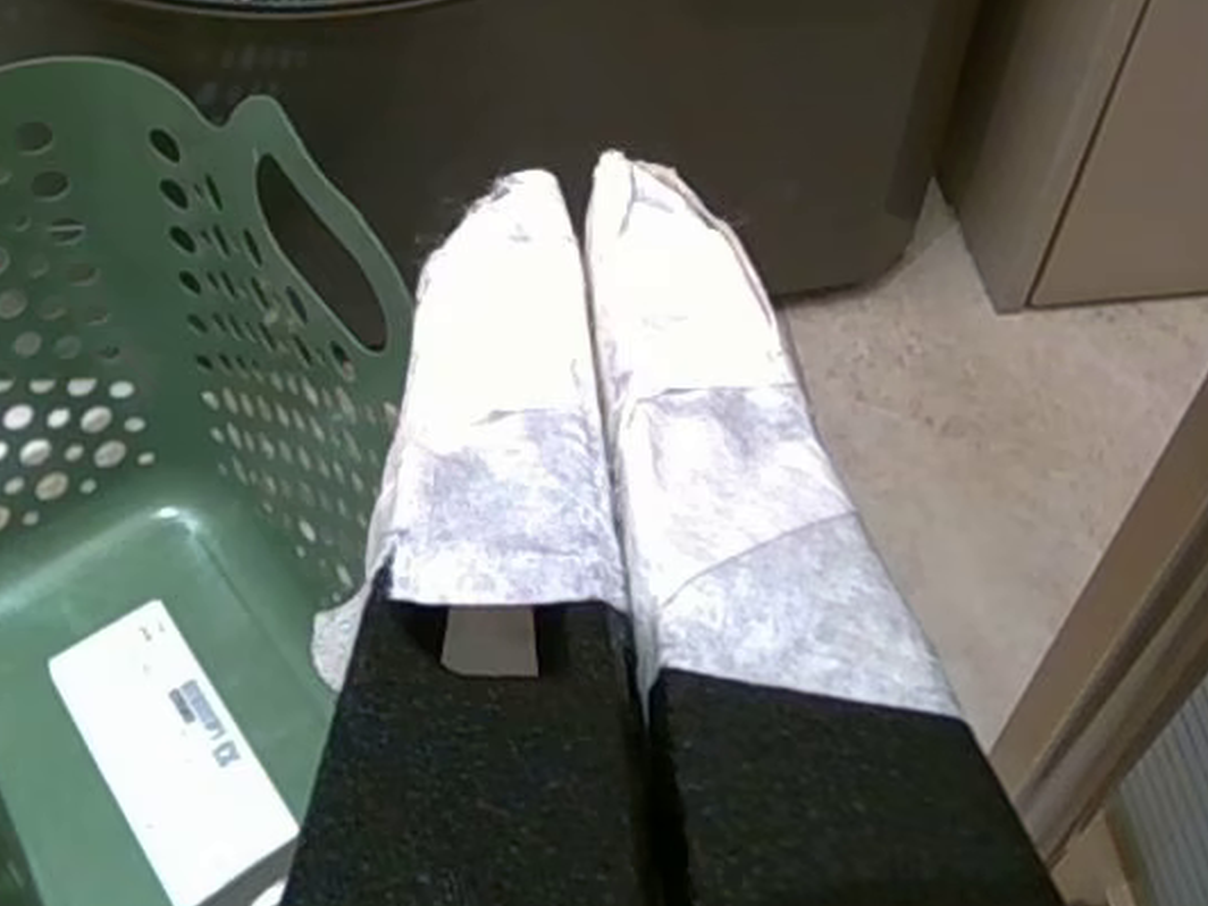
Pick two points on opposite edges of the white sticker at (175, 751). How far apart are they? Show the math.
Actual size ≈ 6.8 cm
Edge pixels: (111, 789), (233, 717)
Apparent size = √((233 − 111)² + (789 − 717)²) = 142 px
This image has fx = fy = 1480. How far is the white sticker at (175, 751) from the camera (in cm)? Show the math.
Depth = focal length × actual size ÷ apparent size = 1480 × 6.8 ÷ 142 = 70.9 cm
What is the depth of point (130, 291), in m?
0.740
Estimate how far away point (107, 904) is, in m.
0.699
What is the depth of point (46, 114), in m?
0.665
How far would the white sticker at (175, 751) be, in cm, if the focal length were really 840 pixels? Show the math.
Depth = focal length × actual size ÷ apparent size = 840 × 6.8 ÷ 142 = 40.2 cm
